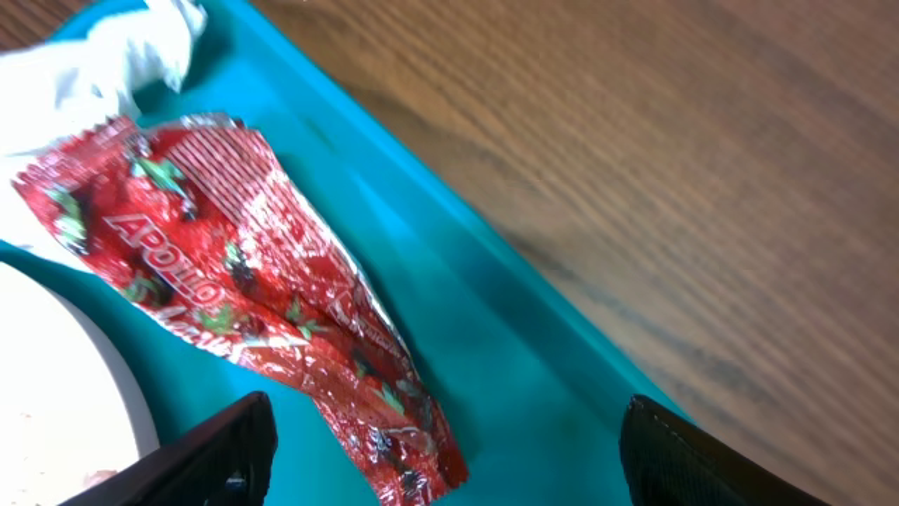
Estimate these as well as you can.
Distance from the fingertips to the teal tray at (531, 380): fifty-one millimetres.
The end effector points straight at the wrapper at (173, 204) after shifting seventy-four millimetres to the left and thirty-one millimetres up.
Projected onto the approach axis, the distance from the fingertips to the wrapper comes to forty-five millimetres.
